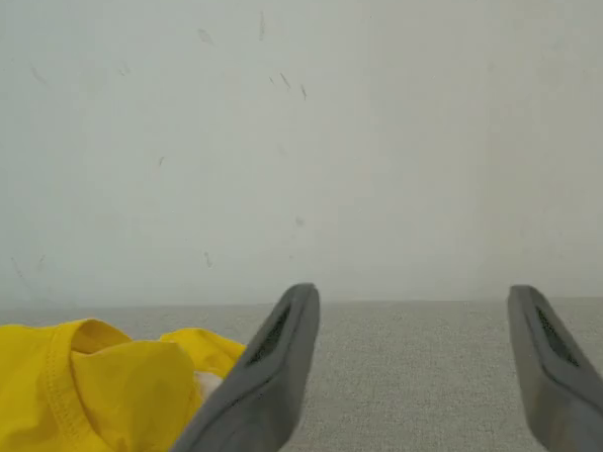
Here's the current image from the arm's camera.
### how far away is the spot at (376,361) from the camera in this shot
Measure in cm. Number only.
38.7

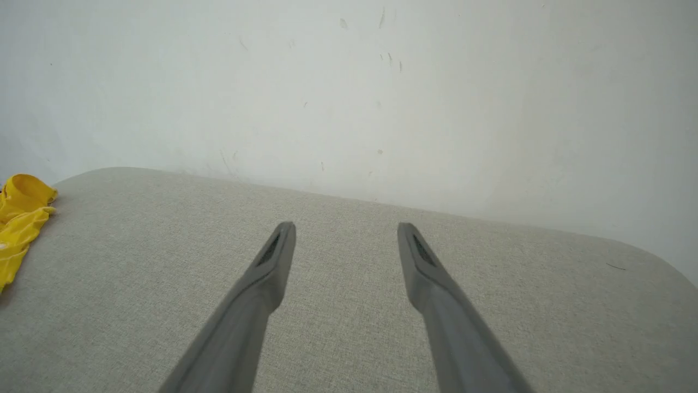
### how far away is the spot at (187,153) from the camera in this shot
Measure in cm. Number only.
70.4

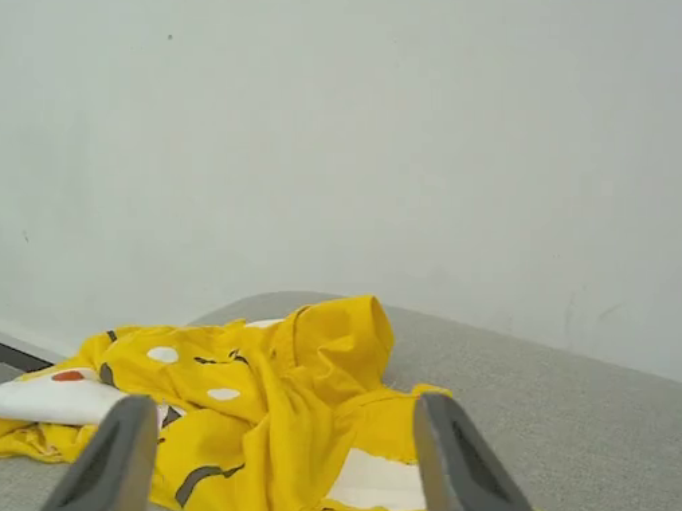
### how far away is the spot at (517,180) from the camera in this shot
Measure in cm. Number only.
69.0

